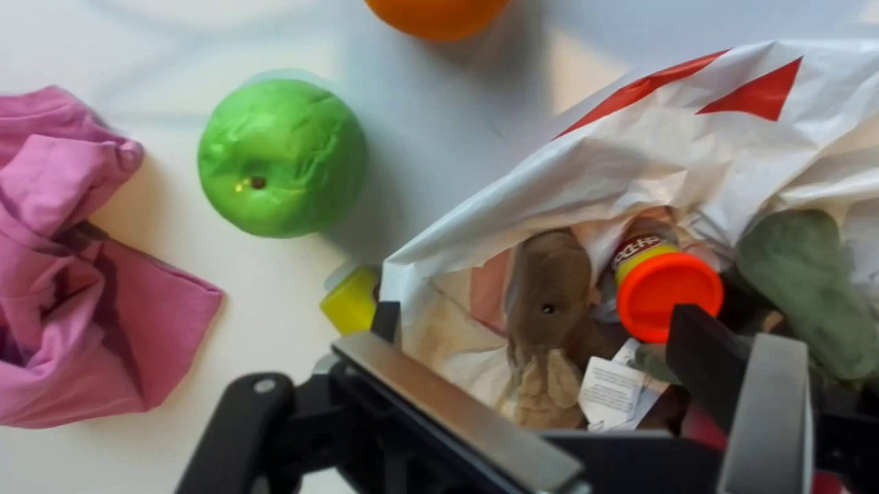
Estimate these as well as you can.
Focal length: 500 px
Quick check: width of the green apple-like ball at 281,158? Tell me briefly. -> I'd say 7.9 centimeters.
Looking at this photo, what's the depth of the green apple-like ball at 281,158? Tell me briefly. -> Close to 22.1 centimeters.
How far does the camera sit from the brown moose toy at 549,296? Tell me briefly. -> That's 26.8 centimeters.
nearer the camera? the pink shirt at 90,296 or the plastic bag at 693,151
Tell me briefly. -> Should be the plastic bag.
